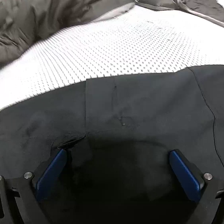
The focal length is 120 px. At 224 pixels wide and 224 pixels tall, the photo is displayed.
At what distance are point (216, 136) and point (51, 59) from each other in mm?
357

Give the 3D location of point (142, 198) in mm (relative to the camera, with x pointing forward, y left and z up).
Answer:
(91, -28, -81)

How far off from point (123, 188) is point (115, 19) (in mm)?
465

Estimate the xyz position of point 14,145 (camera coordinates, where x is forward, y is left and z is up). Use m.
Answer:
(0.132, 0.144, -0.047)

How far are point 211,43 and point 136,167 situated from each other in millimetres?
433

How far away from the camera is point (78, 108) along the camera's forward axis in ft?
0.509

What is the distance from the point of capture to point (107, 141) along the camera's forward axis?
127 mm

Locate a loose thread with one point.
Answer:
(214, 121)

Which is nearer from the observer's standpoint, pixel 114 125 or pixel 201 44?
pixel 114 125

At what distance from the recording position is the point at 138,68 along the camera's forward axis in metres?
0.200

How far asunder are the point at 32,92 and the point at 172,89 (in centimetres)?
25.0

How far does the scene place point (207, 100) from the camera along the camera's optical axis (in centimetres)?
14.2

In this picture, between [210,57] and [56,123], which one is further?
[210,57]

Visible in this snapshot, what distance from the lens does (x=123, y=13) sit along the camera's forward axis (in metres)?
0.381

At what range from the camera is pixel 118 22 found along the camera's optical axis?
1.069 feet

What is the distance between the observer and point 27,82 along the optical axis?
230 mm

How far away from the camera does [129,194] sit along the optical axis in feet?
0.310

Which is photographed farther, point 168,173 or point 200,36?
point 200,36
